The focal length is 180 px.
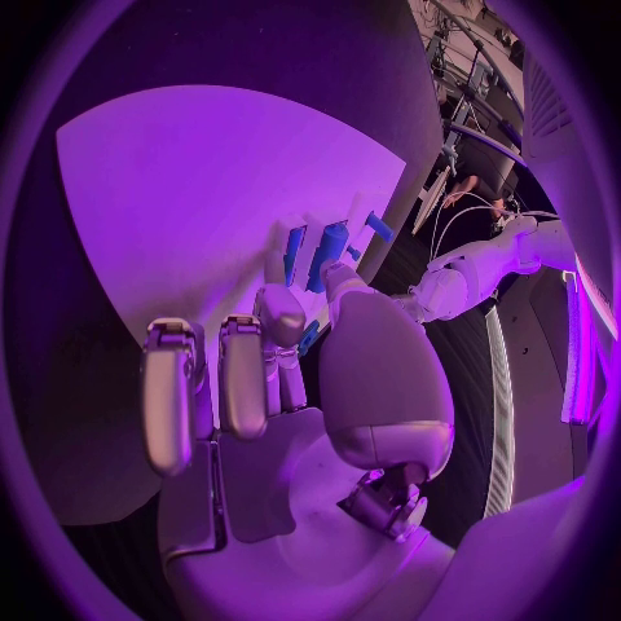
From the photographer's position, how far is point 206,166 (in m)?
0.063

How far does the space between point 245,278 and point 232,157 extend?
0.074 metres

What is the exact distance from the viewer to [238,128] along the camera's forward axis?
62mm

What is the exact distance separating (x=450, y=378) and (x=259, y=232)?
1595mm

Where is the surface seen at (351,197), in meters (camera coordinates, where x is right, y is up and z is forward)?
(0.051, 0.100, 0.175)

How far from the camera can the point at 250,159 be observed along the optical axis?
0.077 meters

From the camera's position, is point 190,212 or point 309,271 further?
point 309,271

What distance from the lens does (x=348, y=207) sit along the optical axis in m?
0.184

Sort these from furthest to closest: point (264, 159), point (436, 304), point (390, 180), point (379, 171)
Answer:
point (436, 304) > point (390, 180) > point (379, 171) > point (264, 159)

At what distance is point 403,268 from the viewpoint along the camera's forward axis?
1.633m

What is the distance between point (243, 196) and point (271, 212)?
26 mm

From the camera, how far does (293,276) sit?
0.516 ft

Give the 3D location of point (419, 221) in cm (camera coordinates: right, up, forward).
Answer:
(111.4, 68.6, 139.7)

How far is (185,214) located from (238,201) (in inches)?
1.21

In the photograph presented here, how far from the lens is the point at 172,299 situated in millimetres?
86

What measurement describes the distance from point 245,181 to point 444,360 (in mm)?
1609

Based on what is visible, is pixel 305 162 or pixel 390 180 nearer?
pixel 305 162

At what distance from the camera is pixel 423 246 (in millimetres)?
2005

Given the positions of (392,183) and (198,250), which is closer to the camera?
(198,250)

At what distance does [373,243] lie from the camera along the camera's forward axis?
39.9 centimetres

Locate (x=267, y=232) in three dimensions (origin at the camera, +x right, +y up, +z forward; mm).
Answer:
(-27, 45, 119)

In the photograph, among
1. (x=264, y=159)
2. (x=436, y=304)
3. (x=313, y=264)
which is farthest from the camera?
(x=436, y=304)

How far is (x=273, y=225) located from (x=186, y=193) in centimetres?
6.5
